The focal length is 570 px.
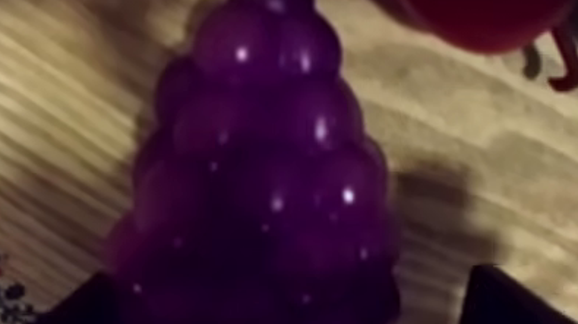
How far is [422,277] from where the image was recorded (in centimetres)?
16.7

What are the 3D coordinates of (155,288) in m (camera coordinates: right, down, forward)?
(-0.027, 0.025, 0.109)

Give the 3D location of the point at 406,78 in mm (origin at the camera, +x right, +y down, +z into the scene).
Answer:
(32, -23, 150)

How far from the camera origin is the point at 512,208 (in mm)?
161

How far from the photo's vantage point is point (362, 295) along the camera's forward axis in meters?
0.12

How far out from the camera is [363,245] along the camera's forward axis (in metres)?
0.11

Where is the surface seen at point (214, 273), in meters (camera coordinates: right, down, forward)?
(-0.014, 0.021, 0.107)

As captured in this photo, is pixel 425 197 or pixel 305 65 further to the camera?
pixel 425 197

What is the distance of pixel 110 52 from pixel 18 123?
3.5 centimetres

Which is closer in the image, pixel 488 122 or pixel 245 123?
pixel 245 123

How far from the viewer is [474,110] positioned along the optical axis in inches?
6.03

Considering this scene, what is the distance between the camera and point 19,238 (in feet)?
0.52

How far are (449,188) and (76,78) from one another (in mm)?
110

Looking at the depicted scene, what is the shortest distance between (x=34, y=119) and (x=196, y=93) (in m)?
0.07

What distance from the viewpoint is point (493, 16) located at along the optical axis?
0.11 metres

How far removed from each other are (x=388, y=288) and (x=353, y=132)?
1.39 inches

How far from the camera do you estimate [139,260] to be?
11.0 centimetres

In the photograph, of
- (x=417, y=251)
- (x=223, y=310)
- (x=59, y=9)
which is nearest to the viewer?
(x=223, y=310)

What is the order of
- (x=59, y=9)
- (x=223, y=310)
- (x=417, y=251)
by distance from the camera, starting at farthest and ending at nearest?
(x=417, y=251)
(x=59, y=9)
(x=223, y=310)

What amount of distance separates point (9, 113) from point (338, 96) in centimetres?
9.8

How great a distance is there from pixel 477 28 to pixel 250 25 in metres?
0.05

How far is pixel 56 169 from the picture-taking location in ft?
0.51
